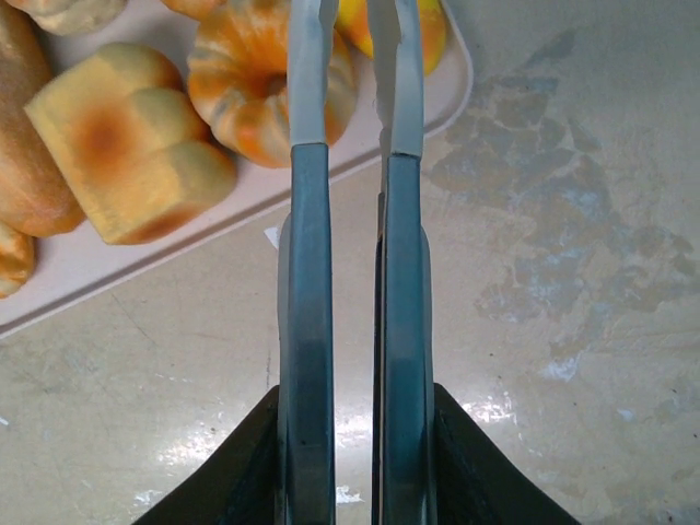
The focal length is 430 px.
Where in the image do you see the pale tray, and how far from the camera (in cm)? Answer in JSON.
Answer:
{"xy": [235, 201], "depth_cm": 26.9}

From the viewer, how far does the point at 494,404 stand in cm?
26.5

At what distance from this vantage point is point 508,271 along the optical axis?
25.8 cm

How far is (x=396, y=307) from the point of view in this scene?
79 mm

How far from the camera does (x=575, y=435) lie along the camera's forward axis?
0.856 feet

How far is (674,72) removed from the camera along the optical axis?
0.241 m

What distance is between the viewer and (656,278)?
250 mm

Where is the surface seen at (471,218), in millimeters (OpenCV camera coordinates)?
(73, -25, 258)

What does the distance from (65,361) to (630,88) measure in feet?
1.304

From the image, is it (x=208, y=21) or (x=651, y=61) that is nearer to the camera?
(x=208, y=21)

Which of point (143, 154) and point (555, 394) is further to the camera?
point (555, 394)

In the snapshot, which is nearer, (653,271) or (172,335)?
(653,271)

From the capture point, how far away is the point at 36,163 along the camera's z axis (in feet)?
0.775

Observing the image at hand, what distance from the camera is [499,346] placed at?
10.31 inches

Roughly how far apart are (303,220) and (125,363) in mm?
264

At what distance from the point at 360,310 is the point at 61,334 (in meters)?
0.206

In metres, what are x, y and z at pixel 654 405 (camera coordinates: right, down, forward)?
(0.183, 0.087, 0.255)

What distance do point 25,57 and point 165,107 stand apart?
0.096 m
